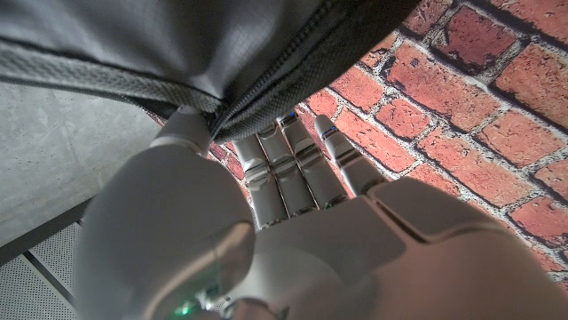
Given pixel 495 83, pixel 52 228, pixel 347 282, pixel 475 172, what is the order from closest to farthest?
pixel 347 282
pixel 495 83
pixel 475 172
pixel 52 228

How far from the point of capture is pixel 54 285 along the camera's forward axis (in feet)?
2.959

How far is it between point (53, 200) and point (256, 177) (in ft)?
4.672

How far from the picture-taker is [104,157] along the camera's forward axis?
3.578ft

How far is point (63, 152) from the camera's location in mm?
901

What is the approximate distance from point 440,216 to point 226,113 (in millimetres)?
78

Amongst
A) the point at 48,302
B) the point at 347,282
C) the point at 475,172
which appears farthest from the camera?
the point at 48,302

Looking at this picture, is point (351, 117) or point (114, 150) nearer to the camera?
point (351, 117)

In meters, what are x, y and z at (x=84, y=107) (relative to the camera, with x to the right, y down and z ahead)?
(-0.852, -0.232, 0.864)

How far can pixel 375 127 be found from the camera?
0.425 m

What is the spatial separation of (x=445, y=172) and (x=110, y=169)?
5.047 ft

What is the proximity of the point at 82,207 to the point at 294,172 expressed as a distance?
1528 mm

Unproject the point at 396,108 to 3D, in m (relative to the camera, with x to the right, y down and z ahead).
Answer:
(0.229, -0.101, 0.388)

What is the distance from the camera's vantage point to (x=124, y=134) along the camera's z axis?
110.9cm

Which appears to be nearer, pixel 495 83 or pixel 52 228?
pixel 495 83

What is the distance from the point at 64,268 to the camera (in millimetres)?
950

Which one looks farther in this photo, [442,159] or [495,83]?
[442,159]

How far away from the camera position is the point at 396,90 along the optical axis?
374 millimetres

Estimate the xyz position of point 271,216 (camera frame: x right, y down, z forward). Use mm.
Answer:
(-5, 25, 106)

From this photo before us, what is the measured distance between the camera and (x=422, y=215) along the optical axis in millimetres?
62

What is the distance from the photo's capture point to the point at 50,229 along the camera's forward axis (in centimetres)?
101.3

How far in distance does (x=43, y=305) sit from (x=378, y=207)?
55.96 inches

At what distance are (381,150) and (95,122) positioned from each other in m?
1.218
